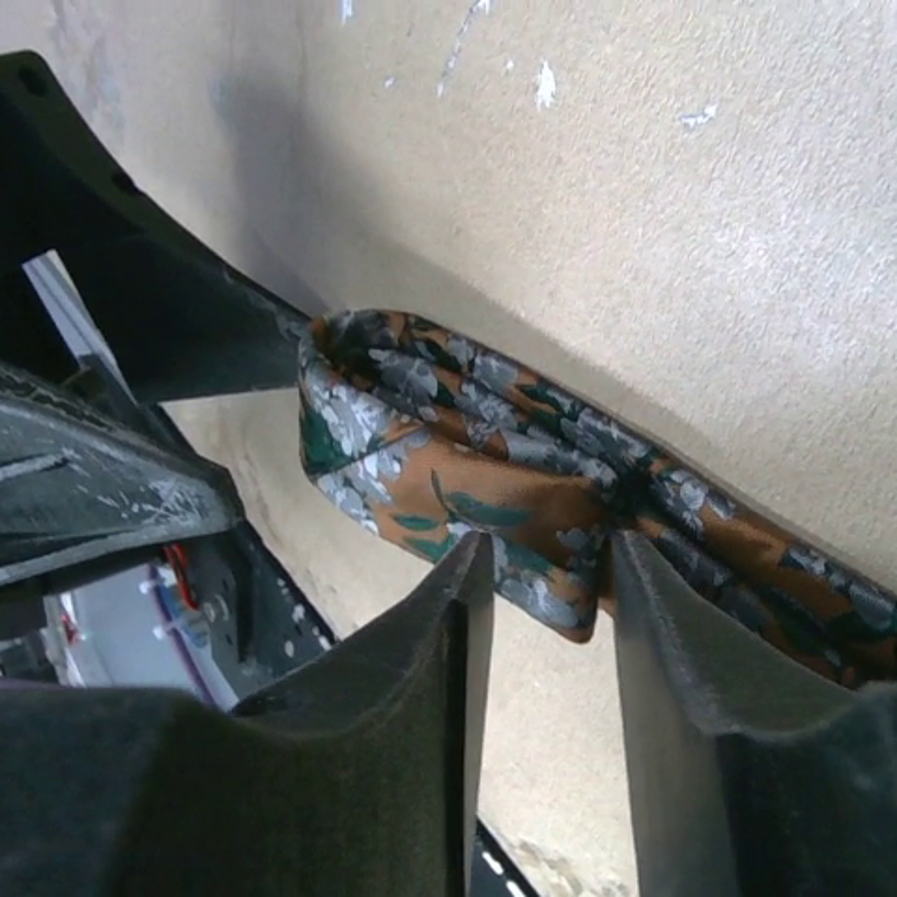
Compared with the jaws, the fabric at 455,447 is off to the left.
The gripper's remaining advance to be level with the fabric at 455,447 is 21 millimetres.
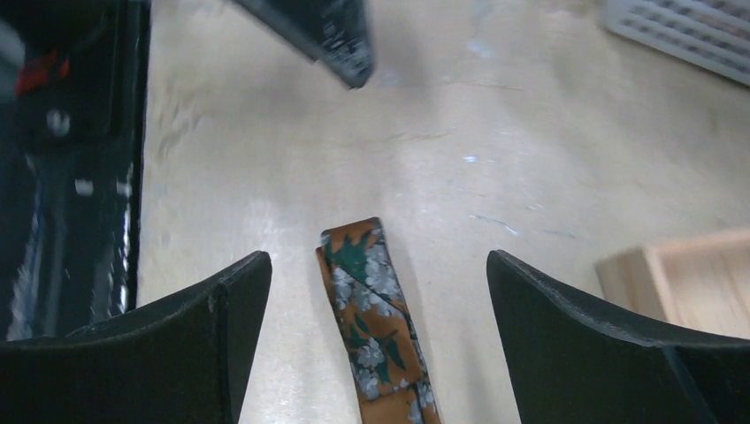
Compared with the jaws, the wooden tray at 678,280 is off to the right.
The gripper's remaining advance to be level with the fabric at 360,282 is 17 millimetres.
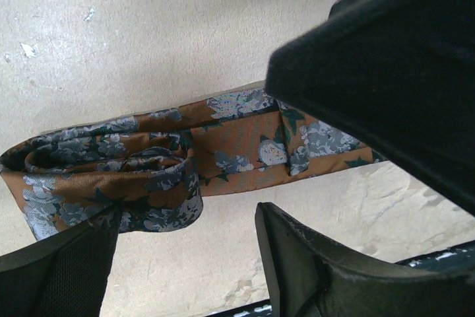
Compared with the jaws, the fabric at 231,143 is off to the right.
The gripper's remaining advance to be level with the fabric is 36 millimetres.
